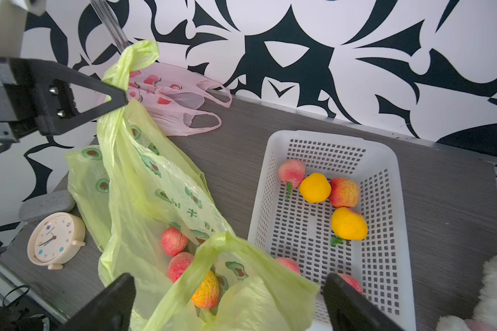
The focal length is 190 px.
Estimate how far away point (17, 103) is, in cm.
17.0
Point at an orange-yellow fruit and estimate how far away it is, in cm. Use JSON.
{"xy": [348, 223], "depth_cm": 38.8}
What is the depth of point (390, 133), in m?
0.54
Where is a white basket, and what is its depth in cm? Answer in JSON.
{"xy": [291, 230], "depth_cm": 46.0}
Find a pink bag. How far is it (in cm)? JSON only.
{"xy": [169, 88], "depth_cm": 66.6}
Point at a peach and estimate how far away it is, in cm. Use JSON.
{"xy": [344, 193], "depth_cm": 41.0}
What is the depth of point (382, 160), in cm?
40.9
